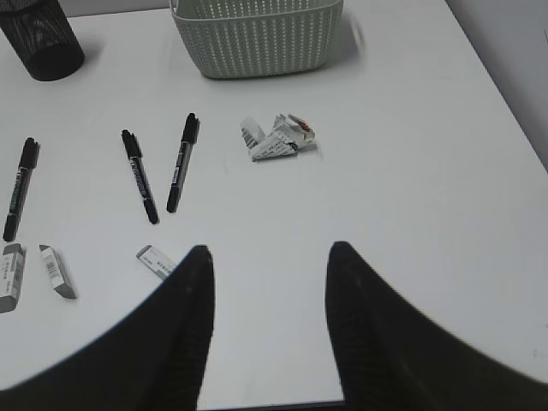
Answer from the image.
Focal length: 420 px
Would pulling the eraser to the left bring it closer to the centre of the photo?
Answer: No
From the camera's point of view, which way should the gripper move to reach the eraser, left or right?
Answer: Left
